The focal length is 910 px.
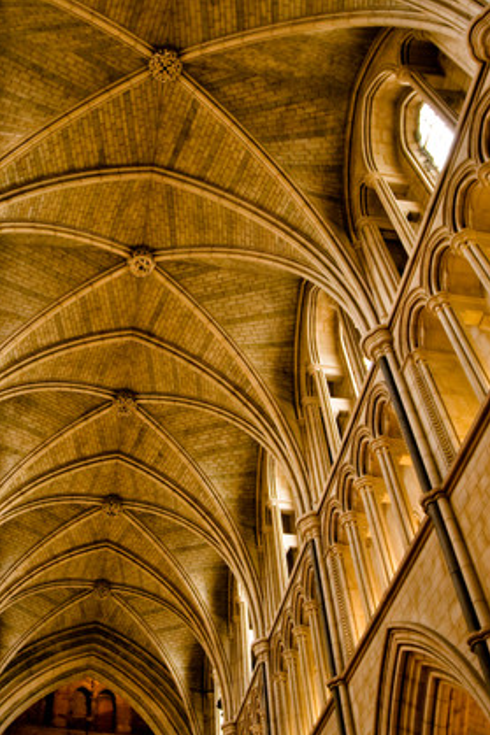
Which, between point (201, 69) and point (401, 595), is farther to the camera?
point (201, 69)

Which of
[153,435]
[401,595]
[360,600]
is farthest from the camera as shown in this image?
[153,435]

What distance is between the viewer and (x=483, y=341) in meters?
10.8

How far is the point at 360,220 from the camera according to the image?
14923 mm

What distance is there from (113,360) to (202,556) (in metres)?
6.86

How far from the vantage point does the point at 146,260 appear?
1755cm

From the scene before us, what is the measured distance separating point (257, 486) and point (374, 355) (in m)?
9.48

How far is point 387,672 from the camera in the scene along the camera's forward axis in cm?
1133

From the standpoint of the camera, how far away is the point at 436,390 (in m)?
11.5

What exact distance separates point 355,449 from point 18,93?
7.99 m

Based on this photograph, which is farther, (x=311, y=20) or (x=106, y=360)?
(x=106, y=360)

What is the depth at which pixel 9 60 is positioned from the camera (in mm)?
14496

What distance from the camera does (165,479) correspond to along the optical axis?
22.3 m

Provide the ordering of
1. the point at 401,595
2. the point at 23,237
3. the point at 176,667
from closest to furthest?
the point at 401,595 < the point at 23,237 < the point at 176,667

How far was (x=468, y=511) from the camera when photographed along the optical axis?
379 inches

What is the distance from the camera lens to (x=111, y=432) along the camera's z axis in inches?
865

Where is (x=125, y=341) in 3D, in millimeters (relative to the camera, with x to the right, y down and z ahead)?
(-2637, -590, 19711)

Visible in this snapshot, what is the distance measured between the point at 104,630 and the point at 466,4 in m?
22.3

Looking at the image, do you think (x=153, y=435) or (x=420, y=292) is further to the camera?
(x=153, y=435)

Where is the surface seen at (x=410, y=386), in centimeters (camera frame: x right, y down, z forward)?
(203, 22, 1179)

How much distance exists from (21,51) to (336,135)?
543 cm

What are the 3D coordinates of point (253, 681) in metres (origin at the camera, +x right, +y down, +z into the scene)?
(0.11, 6.48, 19.35)

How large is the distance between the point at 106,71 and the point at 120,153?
160 cm
